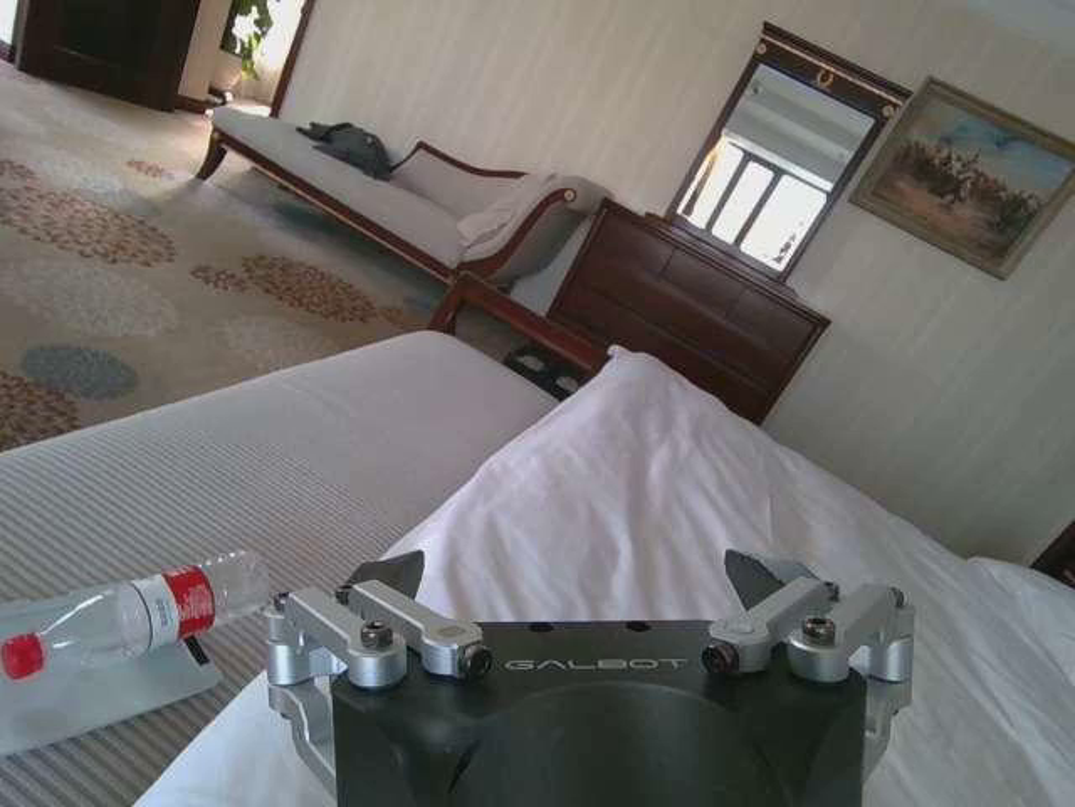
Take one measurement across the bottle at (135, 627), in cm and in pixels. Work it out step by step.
Real span ≈ 6.2 cm
Edge pixels: (125, 583), (142, 653)
Apparent span = √((142 - 125)² + (653 - 583)²) = 72 px
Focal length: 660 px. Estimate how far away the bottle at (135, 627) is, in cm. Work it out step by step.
Distance = focal length · real span / apparent span = 660 · 6.2 / 72 = 56.8 cm
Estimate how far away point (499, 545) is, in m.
0.69
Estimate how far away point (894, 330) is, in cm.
329.8
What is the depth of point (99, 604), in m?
0.55
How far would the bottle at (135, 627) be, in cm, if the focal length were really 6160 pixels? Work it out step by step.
Distance = focal length · real span / apparent span = 6160 · 6.2 / 72 = 530.4 cm
